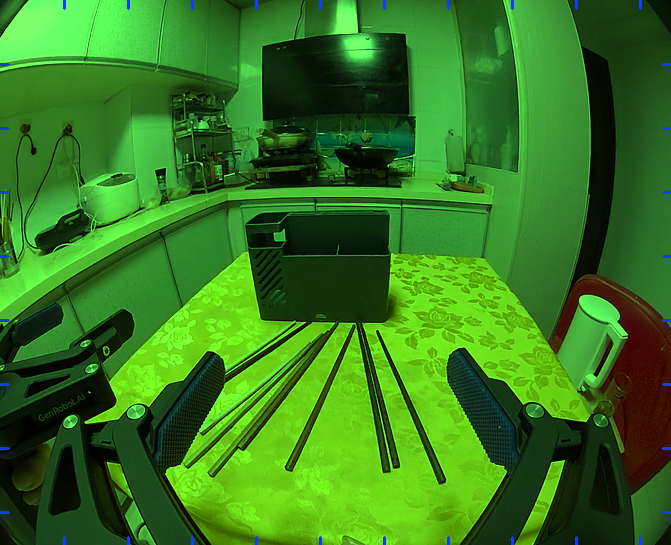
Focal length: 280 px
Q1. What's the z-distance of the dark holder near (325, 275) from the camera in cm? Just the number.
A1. 40

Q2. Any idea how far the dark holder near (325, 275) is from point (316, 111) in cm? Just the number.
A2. 132

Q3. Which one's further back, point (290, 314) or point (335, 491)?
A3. point (290, 314)

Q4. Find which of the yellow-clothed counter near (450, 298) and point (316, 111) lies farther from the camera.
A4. point (316, 111)

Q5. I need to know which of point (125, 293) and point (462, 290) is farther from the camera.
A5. point (125, 293)

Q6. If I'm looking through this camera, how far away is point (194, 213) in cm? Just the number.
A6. 100

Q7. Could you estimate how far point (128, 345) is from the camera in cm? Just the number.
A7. 67

